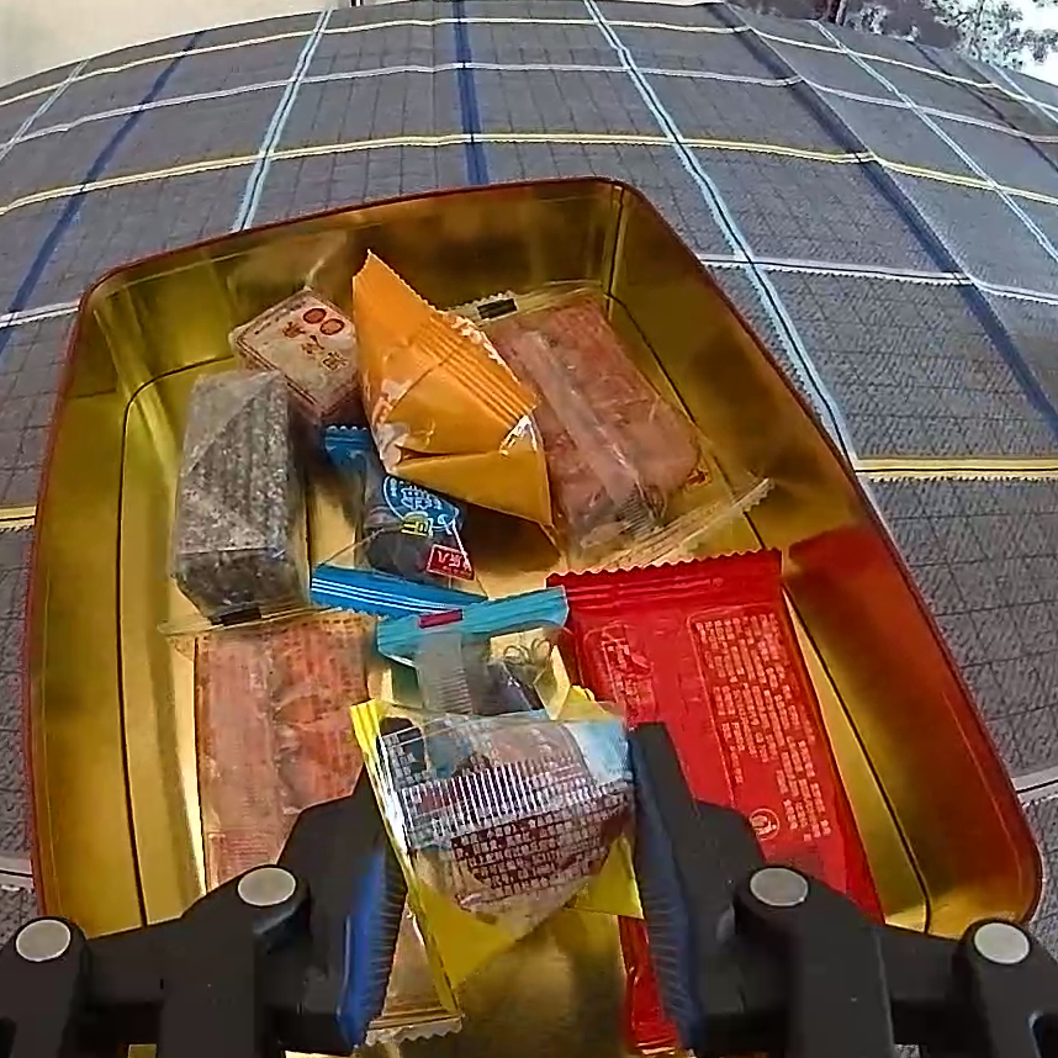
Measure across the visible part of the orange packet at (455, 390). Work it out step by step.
True size ≈ 3.8 cm
Opposite edges: (365, 405), (519, 381)
Size in pixels = √((519 − 365)² + (405 − 381)²) = 156 px
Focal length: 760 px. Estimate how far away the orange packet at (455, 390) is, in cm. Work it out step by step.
Distance = focal length × true size / size in pixels = 760 × 3.8 / 156 = 18.5 cm
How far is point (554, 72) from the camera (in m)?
0.39
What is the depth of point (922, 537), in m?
0.21
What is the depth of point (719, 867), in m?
0.08
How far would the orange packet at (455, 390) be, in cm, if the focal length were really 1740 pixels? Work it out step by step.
Distance = focal length × true size / size in pixels = 1740 × 3.8 / 156 = 42.4 cm
